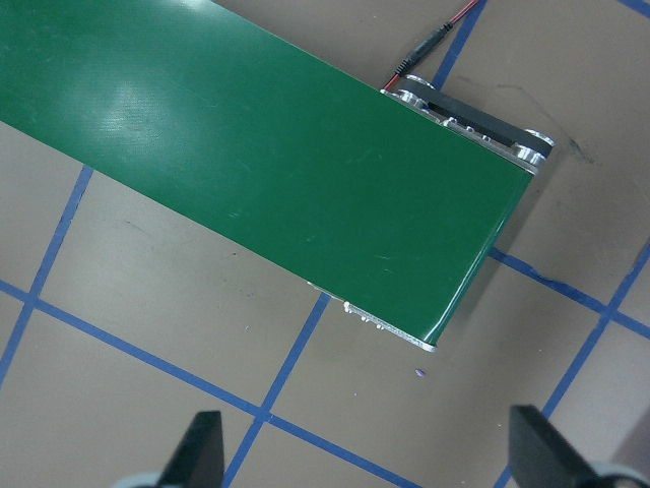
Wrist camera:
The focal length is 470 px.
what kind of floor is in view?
beige tiles with blue lines
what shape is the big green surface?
it's a long, flat rectangle.
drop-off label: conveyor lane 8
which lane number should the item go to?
lane 8
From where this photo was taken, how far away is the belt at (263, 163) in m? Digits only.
0.349
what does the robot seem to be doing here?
hovering over an empty conveyor, maybe waiting to pick or place something
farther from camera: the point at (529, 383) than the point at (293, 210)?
Yes
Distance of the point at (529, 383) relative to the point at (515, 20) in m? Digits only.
0.323
